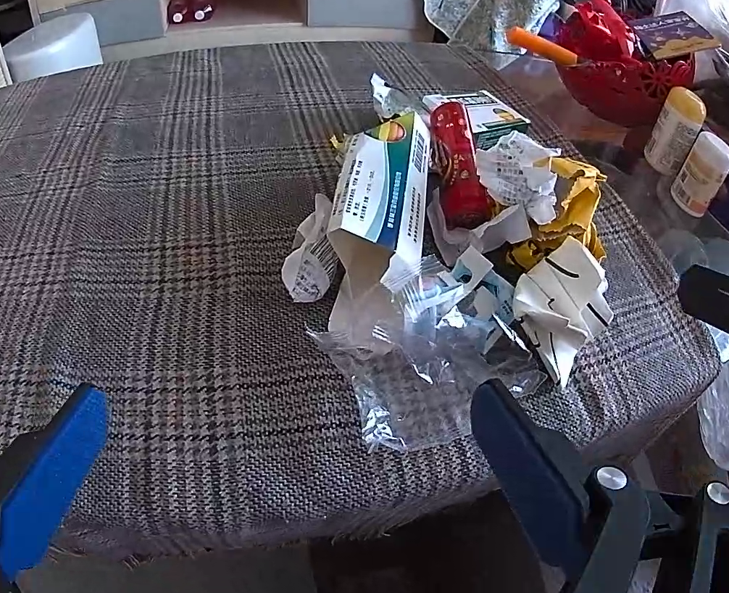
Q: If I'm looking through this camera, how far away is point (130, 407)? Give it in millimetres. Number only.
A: 207
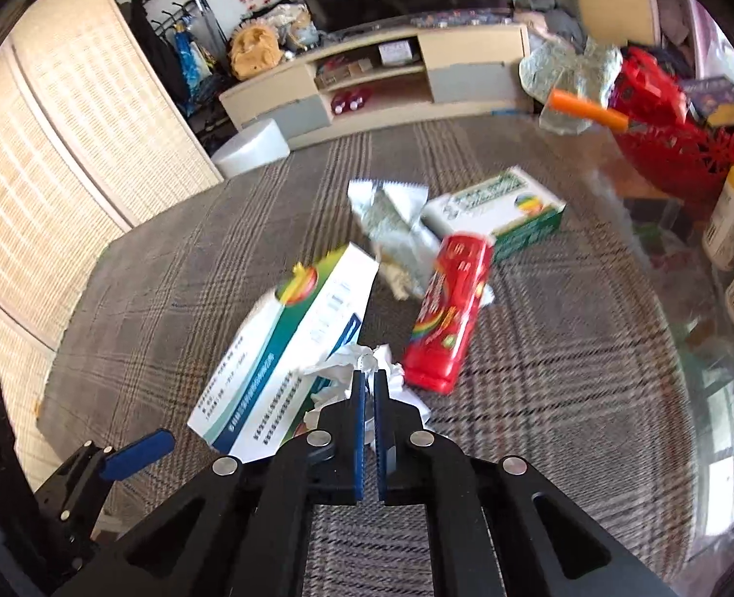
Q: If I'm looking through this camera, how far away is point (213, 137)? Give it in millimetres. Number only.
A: 1575
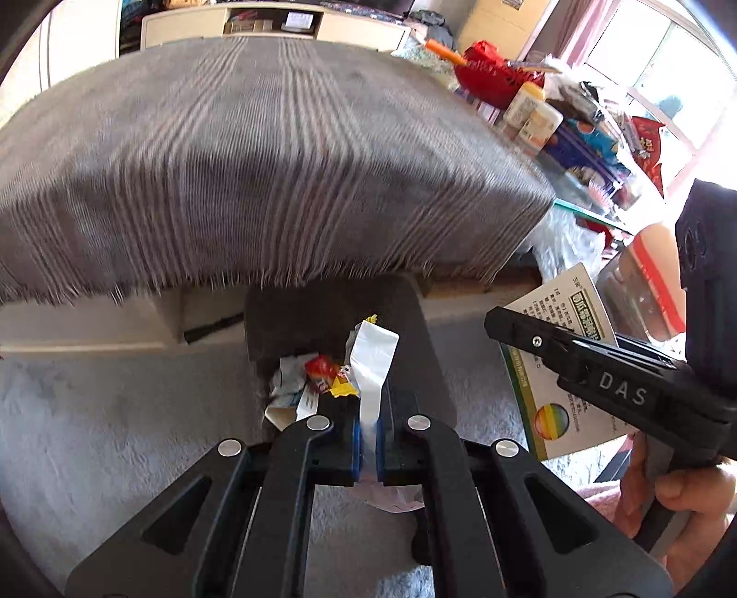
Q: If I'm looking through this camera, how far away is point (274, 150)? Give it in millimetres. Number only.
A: 157
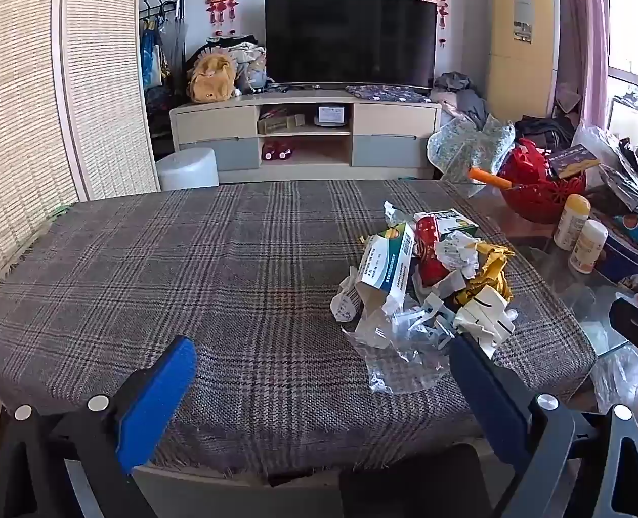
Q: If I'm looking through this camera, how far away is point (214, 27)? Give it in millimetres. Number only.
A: 1561
